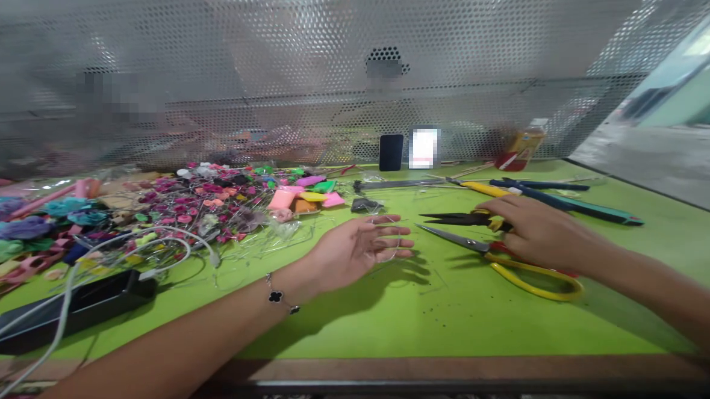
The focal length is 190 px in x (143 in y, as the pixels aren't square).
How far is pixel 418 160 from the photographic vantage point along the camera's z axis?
0.613 metres

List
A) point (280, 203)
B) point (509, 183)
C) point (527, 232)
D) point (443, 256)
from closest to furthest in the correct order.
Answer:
point (527, 232) < point (443, 256) < point (280, 203) < point (509, 183)

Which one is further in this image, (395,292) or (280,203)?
(280,203)

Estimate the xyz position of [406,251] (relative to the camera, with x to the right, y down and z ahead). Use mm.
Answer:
(67, 90, 252)

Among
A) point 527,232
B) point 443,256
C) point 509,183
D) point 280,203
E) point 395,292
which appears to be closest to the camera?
point 527,232

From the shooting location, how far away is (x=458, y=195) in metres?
0.490

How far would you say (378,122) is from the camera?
0.903 meters

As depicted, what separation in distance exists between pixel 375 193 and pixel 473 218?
0.881 ft

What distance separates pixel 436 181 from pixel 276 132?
2.550 feet

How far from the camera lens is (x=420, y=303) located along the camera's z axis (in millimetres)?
259

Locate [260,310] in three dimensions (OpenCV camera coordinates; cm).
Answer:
(-9.5, 14.8, 18.8)

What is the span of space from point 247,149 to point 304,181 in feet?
1.398

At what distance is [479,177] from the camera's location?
55.9 cm

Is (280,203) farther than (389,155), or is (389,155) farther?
(389,155)

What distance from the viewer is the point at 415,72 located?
35.57 inches

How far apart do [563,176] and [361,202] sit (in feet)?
1.902

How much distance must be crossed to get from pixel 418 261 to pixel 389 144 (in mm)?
443

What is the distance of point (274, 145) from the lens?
0.854 m

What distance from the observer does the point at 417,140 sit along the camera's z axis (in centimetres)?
59.9

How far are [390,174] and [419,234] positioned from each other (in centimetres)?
30.0

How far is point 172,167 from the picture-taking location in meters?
0.651

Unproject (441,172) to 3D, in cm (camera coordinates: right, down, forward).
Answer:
(26.7, -11.3, 60.2)

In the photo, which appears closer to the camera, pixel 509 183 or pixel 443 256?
pixel 443 256
